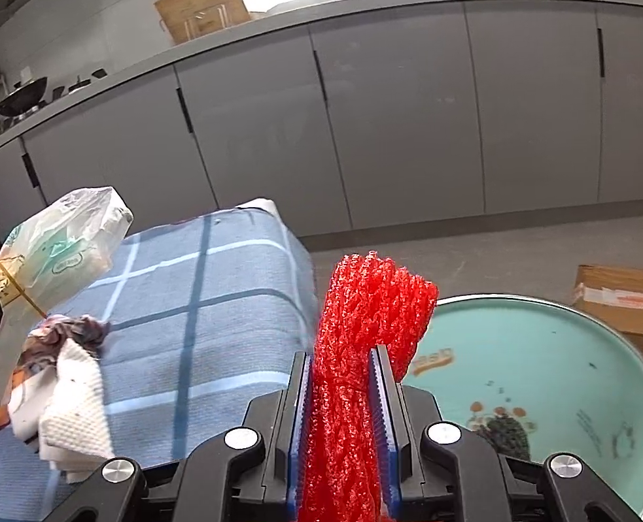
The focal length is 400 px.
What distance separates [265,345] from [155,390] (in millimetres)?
89

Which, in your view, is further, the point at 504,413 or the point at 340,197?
the point at 340,197

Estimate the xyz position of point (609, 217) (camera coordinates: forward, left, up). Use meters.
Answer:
(1.105, -0.967, 0.146)

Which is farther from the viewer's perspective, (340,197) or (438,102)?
(340,197)

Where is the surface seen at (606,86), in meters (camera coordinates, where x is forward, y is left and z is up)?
(0.880, -0.824, 0.511)

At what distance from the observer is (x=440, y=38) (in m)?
0.919

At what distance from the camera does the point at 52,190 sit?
136.3cm

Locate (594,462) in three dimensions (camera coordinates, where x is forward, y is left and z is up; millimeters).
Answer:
(218, -198, -149)

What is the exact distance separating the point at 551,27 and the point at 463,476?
118.5 cm

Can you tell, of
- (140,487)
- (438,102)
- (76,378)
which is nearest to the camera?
(140,487)

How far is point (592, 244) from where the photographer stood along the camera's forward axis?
41.18 inches

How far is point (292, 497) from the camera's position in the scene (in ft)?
0.216

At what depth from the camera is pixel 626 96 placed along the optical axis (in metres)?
0.877

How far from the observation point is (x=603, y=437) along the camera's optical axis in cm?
21.5

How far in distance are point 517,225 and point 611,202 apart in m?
0.356

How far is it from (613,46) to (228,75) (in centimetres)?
113.3

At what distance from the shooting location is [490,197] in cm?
114.7

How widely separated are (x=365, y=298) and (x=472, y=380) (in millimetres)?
223

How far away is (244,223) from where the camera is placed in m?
0.485

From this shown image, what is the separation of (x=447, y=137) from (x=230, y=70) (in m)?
0.651

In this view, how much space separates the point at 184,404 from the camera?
24.8cm

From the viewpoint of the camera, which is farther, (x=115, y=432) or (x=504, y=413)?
(x=504, y=413)

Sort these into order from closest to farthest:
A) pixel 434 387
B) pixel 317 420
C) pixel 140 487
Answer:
1. pixel 140 487
2. pixel 317 420
3. pixel 434 387
